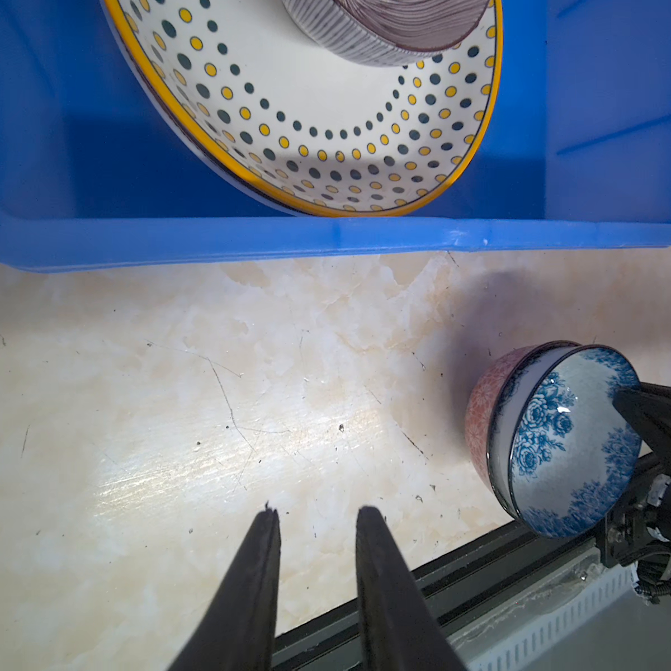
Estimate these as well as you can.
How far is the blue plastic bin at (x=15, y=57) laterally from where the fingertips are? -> Left: 9.3 cm
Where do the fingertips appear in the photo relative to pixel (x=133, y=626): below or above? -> Above
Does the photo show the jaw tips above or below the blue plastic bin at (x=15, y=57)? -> Below
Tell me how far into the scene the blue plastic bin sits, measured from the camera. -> Approximately 12.0 cm
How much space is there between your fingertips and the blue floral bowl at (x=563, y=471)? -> Approximately 27.1 cm
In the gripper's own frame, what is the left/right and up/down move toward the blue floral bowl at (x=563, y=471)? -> Right: 19.0 cm; down: 13.2 cm
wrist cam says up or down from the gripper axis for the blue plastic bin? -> Up
